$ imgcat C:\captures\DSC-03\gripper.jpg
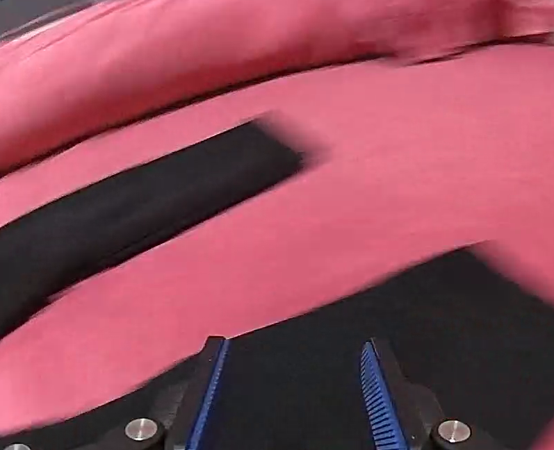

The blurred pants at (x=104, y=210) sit 410 millimeters from the camera.
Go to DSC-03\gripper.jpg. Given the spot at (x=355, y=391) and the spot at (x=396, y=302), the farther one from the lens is the spot at (x=396, y=302).
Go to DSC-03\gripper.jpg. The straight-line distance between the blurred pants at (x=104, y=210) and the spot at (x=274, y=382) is 261 millimeters.
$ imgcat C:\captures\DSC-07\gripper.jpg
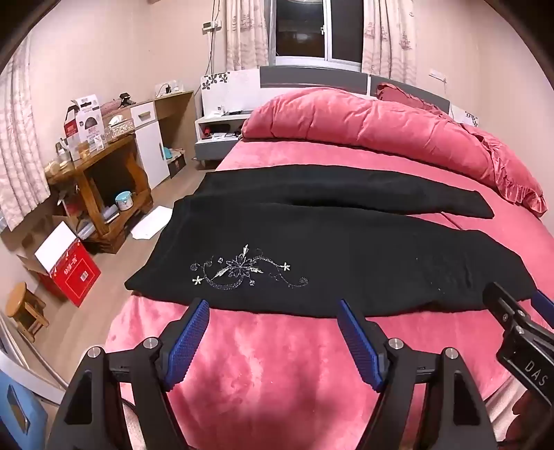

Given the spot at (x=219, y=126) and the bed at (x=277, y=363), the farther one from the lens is the spot at (x=219, y=126).
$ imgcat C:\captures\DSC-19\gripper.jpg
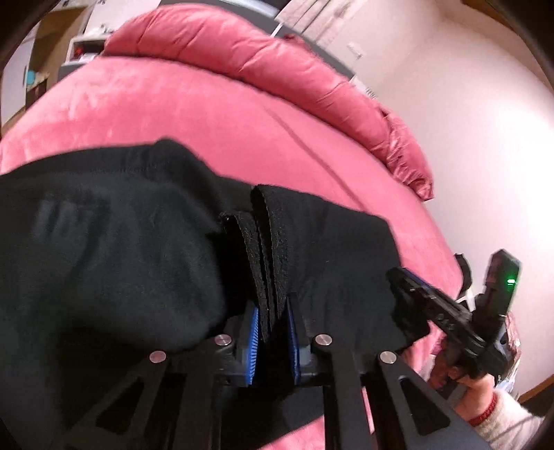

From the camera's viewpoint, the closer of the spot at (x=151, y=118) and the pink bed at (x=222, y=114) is the spot at (x=151, y=118).
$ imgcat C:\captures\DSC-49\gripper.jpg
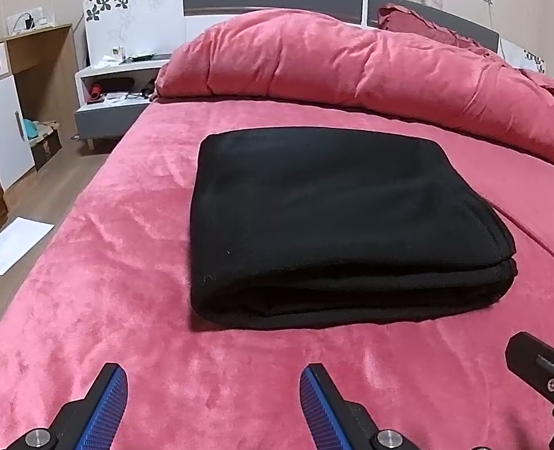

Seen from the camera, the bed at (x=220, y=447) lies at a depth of 170 millimeters.
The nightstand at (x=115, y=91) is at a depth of 1630 millimeters.
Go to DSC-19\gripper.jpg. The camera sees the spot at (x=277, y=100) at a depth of 531 millimeters.
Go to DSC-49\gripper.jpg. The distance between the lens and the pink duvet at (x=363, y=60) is 677 millimeters.
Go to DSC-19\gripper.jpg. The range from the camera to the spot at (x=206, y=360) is 63 millimeters.
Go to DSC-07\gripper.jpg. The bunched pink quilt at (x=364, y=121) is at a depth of 610 millimeters.
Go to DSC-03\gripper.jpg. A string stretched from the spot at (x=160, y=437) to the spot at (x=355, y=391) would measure 189 millimeters.
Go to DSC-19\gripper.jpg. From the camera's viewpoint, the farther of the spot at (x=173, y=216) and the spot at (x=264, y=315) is the spot at (x=173, y=216).
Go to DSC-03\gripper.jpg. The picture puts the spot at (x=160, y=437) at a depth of 75 millimeters.
